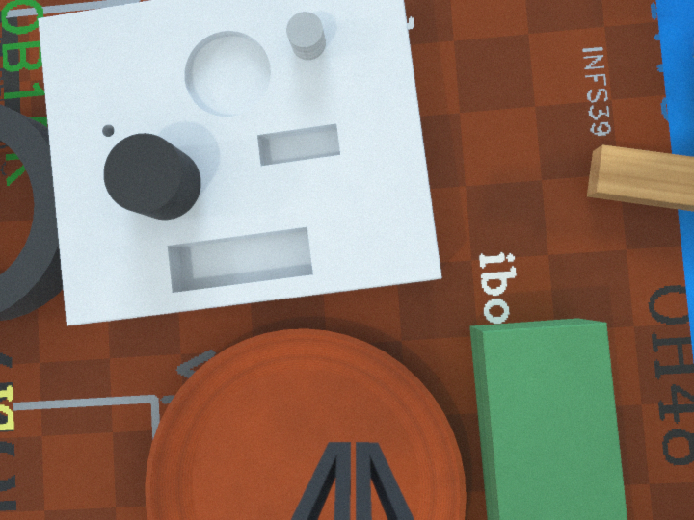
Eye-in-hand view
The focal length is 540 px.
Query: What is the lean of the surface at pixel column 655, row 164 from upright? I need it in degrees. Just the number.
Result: 90
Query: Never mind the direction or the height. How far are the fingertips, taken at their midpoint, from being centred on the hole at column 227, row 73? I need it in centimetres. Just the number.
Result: 13
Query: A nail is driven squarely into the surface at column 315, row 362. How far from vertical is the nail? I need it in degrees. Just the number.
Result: 24
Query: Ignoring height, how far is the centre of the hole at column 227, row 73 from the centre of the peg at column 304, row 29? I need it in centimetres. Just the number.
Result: 4
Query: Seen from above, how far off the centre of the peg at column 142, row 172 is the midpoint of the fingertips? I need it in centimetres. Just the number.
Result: 11
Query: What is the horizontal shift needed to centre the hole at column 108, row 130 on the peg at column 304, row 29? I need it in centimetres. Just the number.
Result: 9
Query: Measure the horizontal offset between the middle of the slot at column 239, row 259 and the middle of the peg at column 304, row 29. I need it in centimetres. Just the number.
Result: 9
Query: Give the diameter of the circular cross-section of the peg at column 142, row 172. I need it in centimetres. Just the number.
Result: 3
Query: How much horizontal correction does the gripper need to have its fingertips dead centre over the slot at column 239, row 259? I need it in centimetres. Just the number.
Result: 7
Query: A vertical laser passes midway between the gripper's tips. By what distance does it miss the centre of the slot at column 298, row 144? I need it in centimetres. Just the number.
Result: 9
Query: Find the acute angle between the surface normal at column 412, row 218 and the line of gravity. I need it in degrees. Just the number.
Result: 0
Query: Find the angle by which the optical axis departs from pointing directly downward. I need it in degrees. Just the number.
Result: 5
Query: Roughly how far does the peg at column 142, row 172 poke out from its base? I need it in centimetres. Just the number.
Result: 2
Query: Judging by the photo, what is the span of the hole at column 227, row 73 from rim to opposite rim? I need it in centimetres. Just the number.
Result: 4
